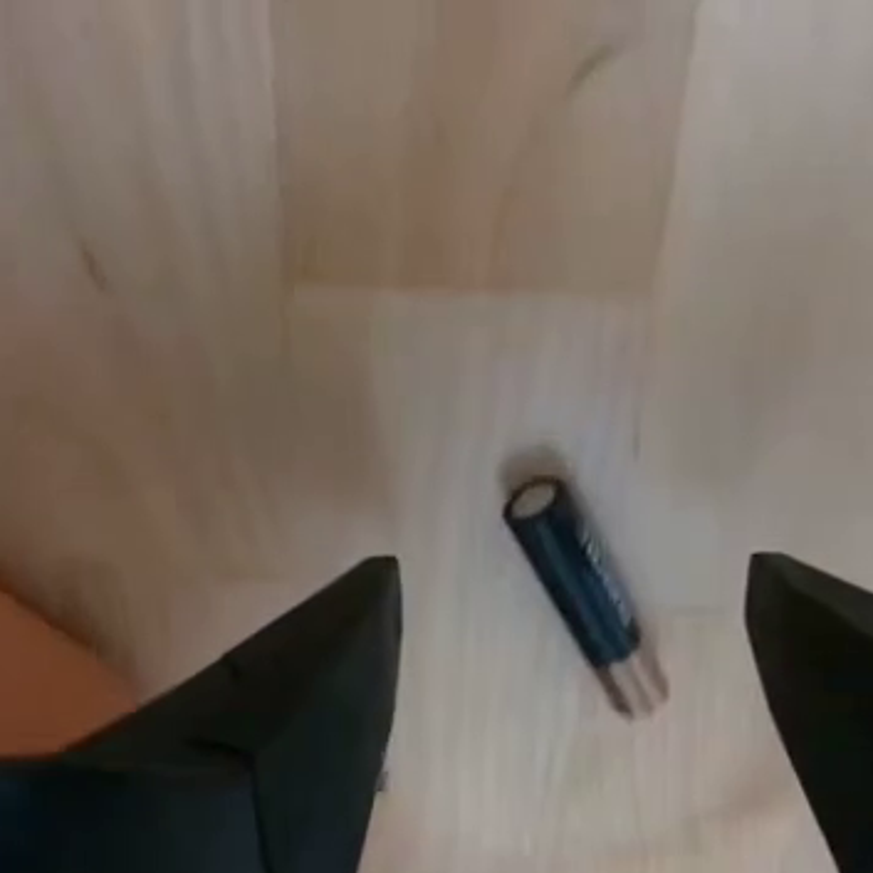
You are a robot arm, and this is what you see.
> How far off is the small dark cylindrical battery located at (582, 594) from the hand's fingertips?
Looks like 0.004 m.
